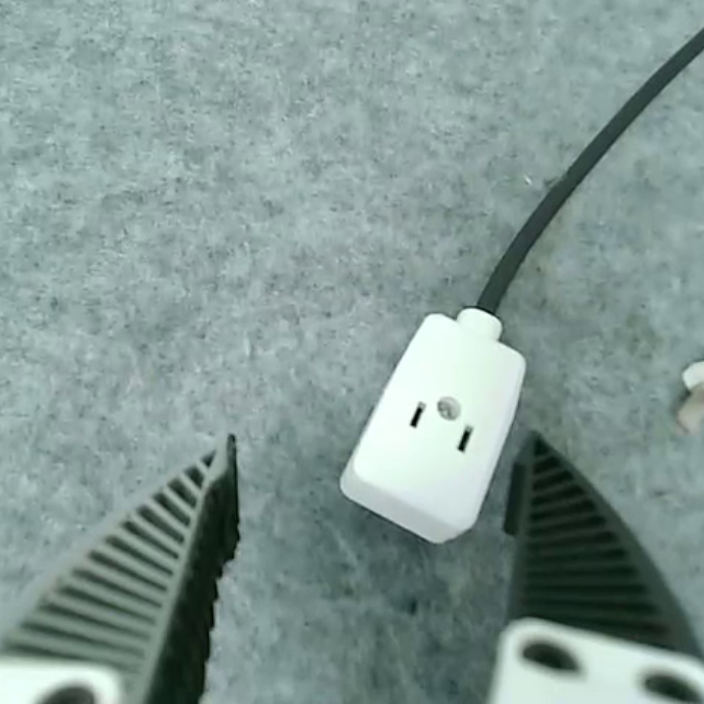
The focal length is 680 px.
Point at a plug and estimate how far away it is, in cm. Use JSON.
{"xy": [421, 468], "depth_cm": 14.9}
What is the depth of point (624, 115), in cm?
21.2
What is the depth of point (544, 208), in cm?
19.9
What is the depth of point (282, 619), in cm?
15.9
